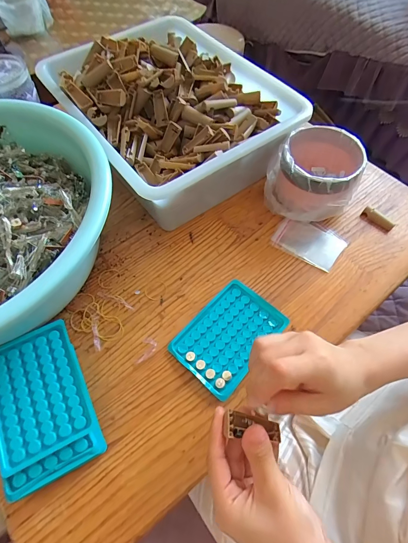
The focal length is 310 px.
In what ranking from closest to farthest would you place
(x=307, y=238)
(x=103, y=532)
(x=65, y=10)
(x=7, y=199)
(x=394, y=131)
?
(x=103, y=532) → (x=7, y=199) → (x=307, y=238) → (x=65, y=10) → (x=394, y=131)

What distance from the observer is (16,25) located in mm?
783

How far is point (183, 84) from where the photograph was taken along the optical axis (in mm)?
491

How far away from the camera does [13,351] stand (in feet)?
1.17

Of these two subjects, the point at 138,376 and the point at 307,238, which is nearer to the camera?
the point at 138,376

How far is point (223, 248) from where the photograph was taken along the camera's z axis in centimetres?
46.9

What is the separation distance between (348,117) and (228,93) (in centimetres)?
98.2

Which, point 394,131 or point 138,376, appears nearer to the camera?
point 138,376

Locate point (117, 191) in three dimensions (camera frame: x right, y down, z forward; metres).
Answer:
(-0.143, -0.132, 0.517)

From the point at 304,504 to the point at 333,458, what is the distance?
13.0 centimetres

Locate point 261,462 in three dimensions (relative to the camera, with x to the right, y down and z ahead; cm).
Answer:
(4.2, 14.1, 23.2)

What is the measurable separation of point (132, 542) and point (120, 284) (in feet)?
0.93

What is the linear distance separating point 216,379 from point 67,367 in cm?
16.9

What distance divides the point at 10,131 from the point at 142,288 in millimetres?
289

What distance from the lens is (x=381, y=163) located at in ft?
4.10

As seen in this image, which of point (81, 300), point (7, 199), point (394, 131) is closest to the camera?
point (7, 199)

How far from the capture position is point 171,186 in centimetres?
37.5

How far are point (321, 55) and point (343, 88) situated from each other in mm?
146

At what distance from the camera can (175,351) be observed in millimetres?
388

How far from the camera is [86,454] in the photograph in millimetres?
315

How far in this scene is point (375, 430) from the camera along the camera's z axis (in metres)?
0.33

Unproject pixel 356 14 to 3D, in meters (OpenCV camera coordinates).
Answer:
(0.479, -0.809, 0.985)

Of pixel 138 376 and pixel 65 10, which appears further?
pixel 65 10
